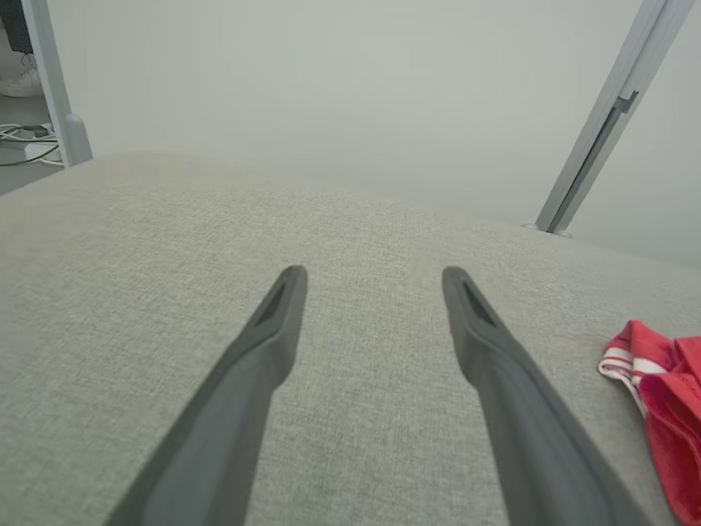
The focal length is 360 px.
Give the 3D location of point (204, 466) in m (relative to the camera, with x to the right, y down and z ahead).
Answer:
(-0.023, 0.032, 0.058)

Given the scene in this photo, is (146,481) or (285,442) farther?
(285,442)

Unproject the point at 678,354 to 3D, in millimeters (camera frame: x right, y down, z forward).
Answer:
(182, 52, 178)

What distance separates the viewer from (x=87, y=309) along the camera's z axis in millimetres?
219

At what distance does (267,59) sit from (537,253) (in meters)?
0.57

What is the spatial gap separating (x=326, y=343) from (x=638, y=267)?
1.133 feet

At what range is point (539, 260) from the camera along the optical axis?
1.050ft

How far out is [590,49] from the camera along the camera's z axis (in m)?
0.49

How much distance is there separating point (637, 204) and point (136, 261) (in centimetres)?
77.5

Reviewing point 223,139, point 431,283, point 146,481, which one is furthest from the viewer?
point 223,139

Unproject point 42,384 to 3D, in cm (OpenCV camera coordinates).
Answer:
(-14.7, 5.8, 18.0)

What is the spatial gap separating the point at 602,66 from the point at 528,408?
66.0 centimetres

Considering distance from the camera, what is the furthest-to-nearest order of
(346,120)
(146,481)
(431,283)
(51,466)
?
(346,120) > (431,283) > (51,466) > (146,481)

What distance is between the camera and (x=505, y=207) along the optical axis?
673 millimetres

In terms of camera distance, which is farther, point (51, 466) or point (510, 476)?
point (51, 466)

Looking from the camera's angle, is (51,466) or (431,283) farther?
(431,283)

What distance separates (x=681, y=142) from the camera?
53.1cm

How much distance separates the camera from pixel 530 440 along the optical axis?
2.30 inches

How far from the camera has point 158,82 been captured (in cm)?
71.6

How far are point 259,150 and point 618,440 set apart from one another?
729mm

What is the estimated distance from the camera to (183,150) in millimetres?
790

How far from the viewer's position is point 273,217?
1.065ft

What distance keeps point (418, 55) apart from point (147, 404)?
0.60 metres
